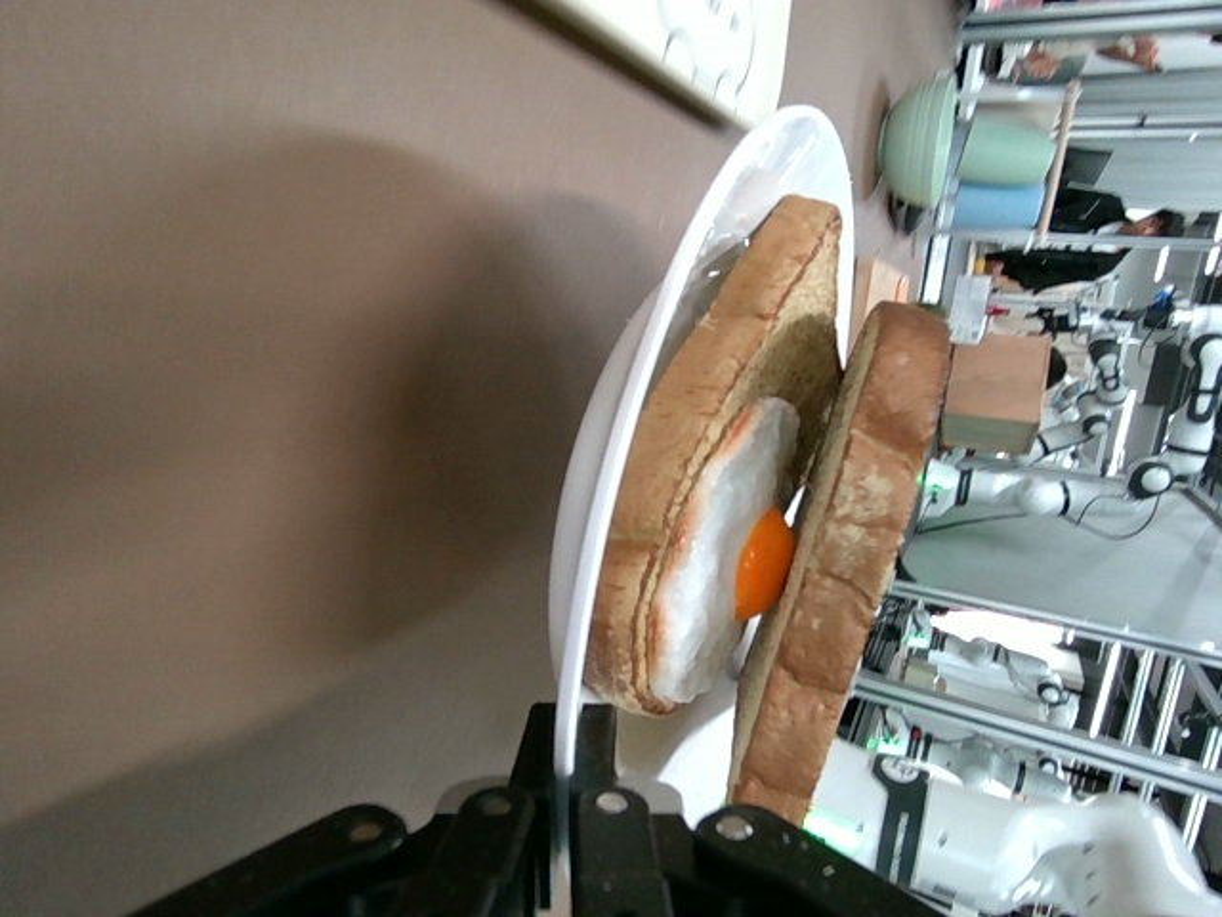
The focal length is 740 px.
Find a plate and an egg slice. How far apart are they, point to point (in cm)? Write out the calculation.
Plate: pixel (791, 153), depth ≈ 19.3 cm
Egg slice: pixel (728, 564), depth ≈ 19.9 cm
Gap in the image plane ≈ 10.9 cm
Depth gap = 19.9 − 19.3 = 0.6 cm
Distance = √(gap in the image plane² + depth gap²) = √(10.9² + 0.6²) = 10.9 cm
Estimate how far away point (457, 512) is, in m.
0.211
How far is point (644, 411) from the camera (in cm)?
18.4
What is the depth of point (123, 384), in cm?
12.3
